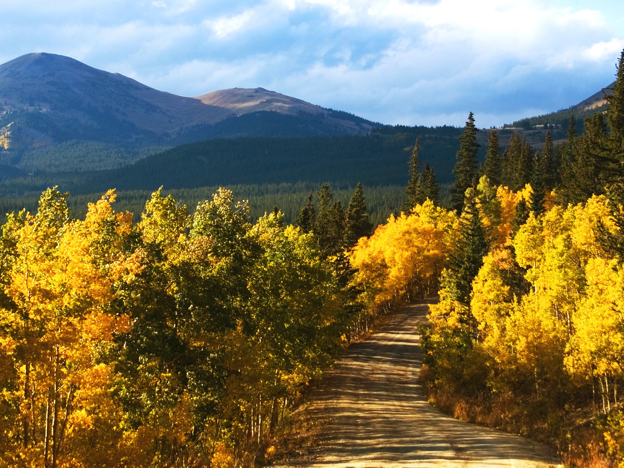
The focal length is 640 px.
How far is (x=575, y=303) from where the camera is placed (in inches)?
1776

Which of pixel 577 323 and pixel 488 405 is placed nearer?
pixel 577 323

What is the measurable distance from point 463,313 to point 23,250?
41695 millimetres

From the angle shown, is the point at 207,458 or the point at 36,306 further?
the point at 207,458

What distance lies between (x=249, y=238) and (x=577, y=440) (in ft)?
73.8

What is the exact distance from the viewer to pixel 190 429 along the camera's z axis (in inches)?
1110

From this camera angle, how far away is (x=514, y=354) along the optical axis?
45426 millimetres

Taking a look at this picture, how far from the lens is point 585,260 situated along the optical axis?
52230 millimetres

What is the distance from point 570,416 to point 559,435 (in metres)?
5.74

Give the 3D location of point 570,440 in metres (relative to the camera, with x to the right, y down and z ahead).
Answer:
(14.90, 11.91, 36.56)

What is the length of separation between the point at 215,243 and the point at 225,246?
709mm

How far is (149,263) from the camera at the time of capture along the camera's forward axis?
26.3 m

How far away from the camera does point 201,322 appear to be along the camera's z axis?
27.9m

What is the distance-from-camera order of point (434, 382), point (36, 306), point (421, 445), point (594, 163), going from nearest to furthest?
1. point (36, 306)
2. point (421, 445)
3. point (434, 382)
4. point (594, 163)

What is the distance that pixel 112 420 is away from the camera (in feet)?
86.0

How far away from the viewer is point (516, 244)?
59.1 meters

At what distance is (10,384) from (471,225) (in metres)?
48.2

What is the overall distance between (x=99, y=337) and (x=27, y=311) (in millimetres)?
2641

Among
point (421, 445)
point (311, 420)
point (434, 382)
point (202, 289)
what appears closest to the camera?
point (202, 289)

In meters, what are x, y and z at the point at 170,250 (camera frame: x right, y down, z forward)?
(-6.34, 0.73, 28.42)

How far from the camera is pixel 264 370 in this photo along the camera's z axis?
30.5 metres

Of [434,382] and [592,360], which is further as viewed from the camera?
[434,382]

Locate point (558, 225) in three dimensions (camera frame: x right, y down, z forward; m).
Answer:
(23.30, -0.82, 59.94)
